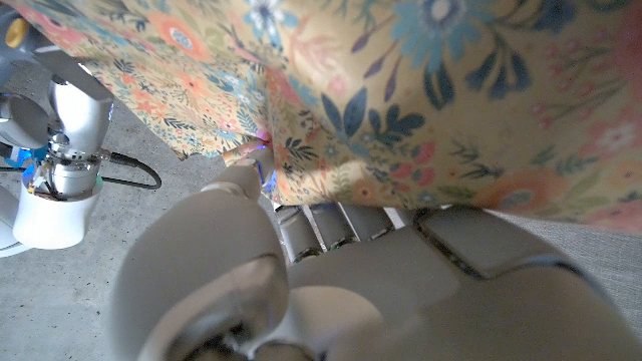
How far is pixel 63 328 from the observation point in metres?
0.68

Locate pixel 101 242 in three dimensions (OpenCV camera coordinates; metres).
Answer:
(-0.674, 0.162, 0.702)

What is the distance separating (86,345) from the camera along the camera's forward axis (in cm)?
70.2

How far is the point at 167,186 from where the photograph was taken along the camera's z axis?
77.3 cm

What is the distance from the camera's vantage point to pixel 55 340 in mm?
668

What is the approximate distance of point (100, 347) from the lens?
718 millimetres

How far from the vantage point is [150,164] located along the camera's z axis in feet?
2.46

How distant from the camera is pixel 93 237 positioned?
27.24 inches

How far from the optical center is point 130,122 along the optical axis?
28.63 inches

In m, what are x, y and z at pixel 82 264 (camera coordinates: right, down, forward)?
(-0.717, 0.220, 0.685)

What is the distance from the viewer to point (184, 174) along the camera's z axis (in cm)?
79.6
